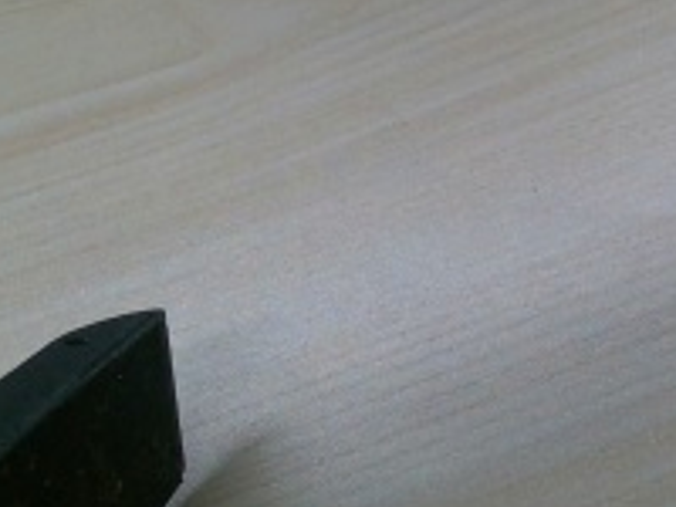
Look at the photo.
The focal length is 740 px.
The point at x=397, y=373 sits 13.4 centimeters from the camera.
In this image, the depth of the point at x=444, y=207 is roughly 15.0 centimeters.
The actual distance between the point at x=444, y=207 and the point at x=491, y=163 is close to 1.5 centimeters.
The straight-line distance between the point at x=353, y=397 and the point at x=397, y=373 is 0.9 centimeters.
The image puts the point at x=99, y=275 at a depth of 15.8 centimeters.
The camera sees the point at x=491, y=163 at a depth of 15.4 centimeters.
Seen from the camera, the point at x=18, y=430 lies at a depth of 6.9 centimeters.
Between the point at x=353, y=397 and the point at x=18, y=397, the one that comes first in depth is the point at x=18, y=397.
